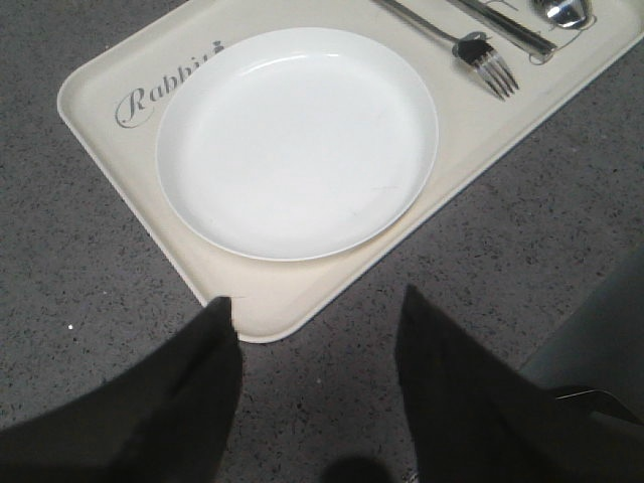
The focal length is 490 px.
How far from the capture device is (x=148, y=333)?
29.1 cm

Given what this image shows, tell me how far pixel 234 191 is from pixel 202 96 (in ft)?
0.269

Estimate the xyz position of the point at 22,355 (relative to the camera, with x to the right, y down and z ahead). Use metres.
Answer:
(-0.176, 0.080, 0.291)

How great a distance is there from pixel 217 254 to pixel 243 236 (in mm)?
19

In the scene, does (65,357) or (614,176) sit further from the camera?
(614,176)

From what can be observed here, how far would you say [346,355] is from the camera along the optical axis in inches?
10.77

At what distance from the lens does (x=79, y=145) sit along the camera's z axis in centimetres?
36.2

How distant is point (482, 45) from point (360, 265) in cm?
18.4

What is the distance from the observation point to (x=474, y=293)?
28.4cm

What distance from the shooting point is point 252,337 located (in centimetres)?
27.8

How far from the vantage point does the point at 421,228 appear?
305mm

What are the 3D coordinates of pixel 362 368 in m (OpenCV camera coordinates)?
(0.022, 0.082, 0.270)

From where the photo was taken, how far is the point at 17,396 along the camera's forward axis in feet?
0.920

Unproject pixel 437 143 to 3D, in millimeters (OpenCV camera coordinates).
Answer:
(72, -48, 313)

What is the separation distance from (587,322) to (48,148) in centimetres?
37.2

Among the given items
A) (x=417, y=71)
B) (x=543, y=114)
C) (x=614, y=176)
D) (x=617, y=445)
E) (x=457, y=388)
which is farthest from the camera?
(x=417, y=71)

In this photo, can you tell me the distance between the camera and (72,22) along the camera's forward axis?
42.5 centimetres

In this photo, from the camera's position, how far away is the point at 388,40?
379 mm

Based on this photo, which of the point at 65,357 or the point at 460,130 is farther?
the point at 460,130

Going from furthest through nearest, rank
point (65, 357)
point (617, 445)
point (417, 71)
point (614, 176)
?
1. point (417, 71)
2. point (614, 176)
3. point (65, 357)
4. point (617, 445)

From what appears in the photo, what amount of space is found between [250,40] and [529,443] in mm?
351

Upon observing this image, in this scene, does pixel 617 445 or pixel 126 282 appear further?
pixel 126 282

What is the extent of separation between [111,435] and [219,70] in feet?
1.088
